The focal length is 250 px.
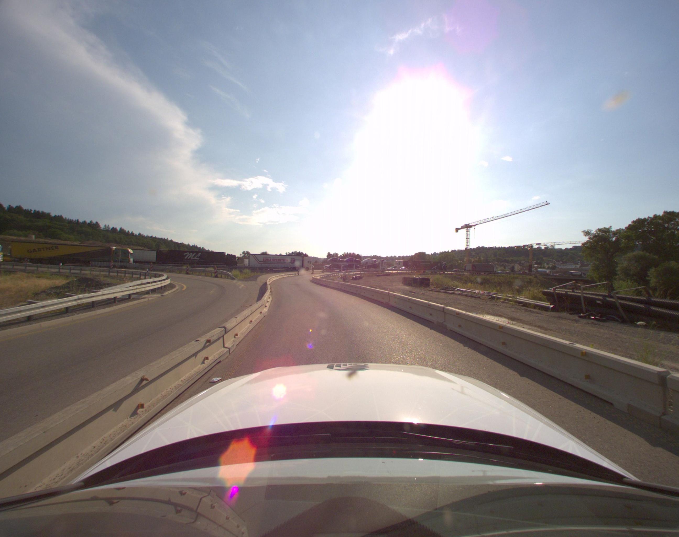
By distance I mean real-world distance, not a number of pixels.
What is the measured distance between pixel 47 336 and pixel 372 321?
8.00 metres

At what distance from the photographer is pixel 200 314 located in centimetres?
885

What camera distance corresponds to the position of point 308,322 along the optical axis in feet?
23.3

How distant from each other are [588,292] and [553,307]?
5.09 ft

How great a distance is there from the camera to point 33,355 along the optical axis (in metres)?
4.75

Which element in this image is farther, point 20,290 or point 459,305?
point 20,290

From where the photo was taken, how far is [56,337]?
6.04 meters

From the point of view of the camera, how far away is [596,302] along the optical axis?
37.2 feet

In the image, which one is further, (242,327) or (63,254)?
(63,254)

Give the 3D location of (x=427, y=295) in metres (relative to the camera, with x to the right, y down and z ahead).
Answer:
(5.89, 2.03, 18.09)

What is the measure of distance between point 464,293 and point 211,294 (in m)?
18.7

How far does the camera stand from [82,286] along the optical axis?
16.6m

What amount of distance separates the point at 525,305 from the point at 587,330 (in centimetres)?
732

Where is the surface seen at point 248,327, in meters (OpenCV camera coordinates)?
(-2.33, 1.44, 6.15)

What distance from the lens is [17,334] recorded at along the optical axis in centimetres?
636

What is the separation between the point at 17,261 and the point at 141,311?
60287 mm

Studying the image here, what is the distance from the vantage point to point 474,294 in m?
20.3

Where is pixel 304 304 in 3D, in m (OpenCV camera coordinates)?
(-1.71, 1.59, 10.91)

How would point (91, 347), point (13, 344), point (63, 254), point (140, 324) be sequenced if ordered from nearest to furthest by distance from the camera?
1. point (91, 347)
2. point (13, 344)
3. point (140, 324)
4. point (63, 254)

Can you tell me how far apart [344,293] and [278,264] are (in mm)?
53973

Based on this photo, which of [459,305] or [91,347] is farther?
[459,305]

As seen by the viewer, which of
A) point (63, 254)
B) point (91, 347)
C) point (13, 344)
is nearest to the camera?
point (91, 347)

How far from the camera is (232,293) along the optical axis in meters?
15.9
